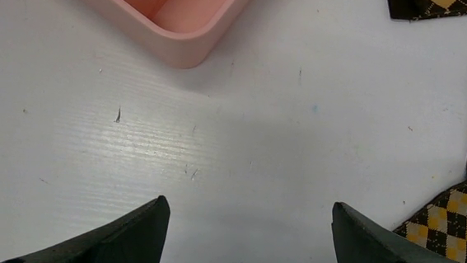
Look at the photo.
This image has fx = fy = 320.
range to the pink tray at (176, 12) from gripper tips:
21.4 centimeters
